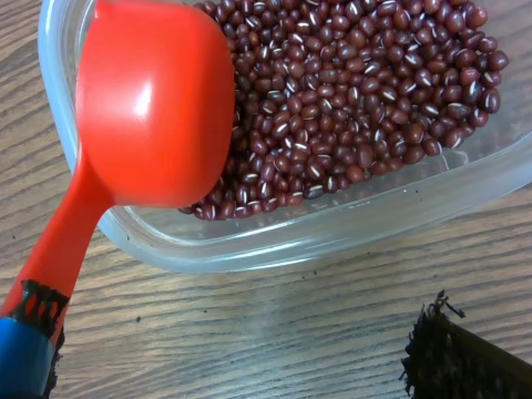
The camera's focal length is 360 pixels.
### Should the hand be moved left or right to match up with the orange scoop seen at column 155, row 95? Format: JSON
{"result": "left"}

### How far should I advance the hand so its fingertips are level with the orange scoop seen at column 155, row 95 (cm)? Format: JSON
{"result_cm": 2.7}

